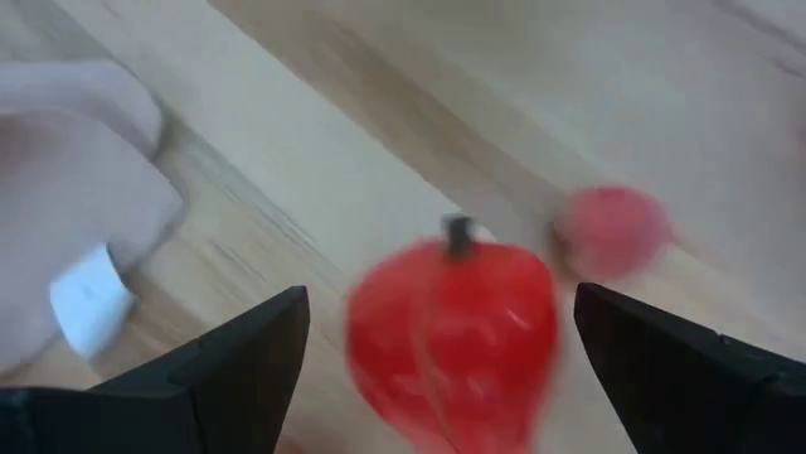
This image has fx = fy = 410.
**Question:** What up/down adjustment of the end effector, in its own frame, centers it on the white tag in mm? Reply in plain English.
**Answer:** On the wrist cam picture, the white tag is away from where the fingers aim, vertically, by 16 millimeters down.

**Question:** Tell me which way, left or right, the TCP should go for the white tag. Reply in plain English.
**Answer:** Aligning the TCP with the white tag requires a shift to the left.

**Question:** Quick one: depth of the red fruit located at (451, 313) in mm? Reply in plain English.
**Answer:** The camera is separated from the red fruit located at (451, 313) by 89 millimeters.

